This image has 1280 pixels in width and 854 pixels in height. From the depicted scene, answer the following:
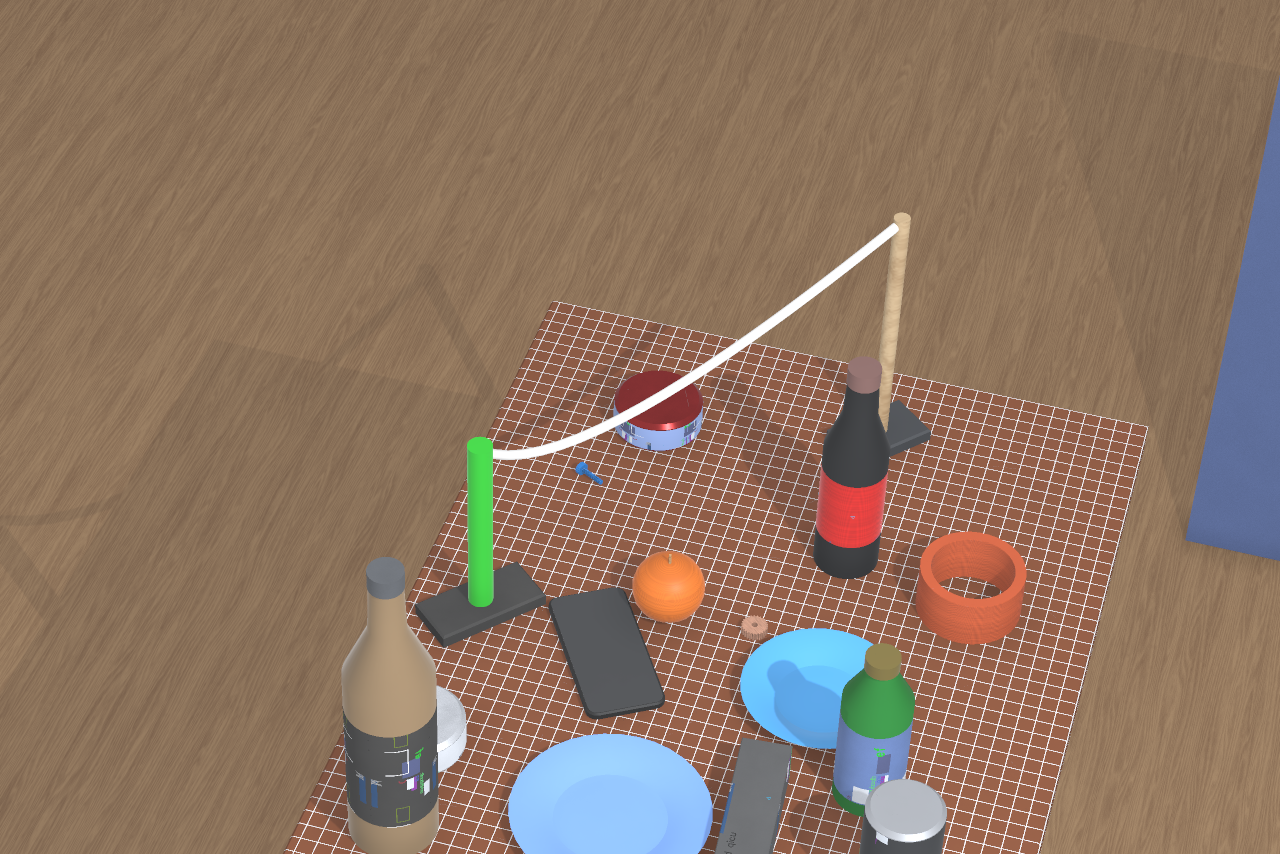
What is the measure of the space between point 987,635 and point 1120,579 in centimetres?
138.7

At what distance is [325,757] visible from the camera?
12.892ft

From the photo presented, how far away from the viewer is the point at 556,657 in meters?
2.830

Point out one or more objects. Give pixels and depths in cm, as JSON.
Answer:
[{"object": "can", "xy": [663, 418], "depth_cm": 301.6}, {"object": "gear", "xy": [754, 627], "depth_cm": 285.4}]

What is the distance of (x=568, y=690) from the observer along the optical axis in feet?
9.191

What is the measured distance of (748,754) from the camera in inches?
106.27

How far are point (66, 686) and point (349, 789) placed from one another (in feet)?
4.784

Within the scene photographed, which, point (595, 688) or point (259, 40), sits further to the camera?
point (259, 40)

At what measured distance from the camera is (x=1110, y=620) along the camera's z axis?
4146 mm

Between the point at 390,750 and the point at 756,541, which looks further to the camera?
the point at 756,541

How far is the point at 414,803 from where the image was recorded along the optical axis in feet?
8.583

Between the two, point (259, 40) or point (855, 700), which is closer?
point (855, 700)

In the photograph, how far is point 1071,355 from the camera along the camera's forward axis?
4533 mm

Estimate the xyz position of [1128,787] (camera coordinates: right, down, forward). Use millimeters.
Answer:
(603, 445, 3933)

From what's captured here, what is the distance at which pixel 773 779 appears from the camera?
2.679 meters

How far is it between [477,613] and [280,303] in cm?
179.1

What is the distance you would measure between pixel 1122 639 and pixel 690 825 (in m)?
1.558

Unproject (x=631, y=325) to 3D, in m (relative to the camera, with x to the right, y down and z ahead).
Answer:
(-0.008, -0.101, 3.169)
